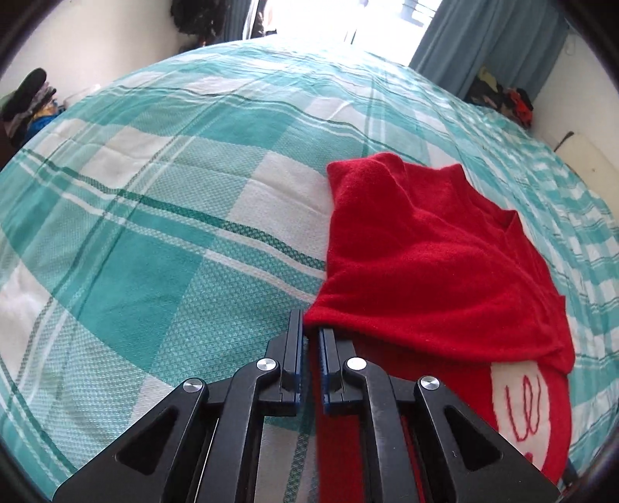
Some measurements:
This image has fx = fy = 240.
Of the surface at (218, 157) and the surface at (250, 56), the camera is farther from the surface at (250, 56).
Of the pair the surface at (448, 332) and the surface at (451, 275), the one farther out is the surface at (451, 275).
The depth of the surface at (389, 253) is 5.5 inches.
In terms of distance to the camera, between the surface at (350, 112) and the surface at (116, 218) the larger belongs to the surface at (350, 112).
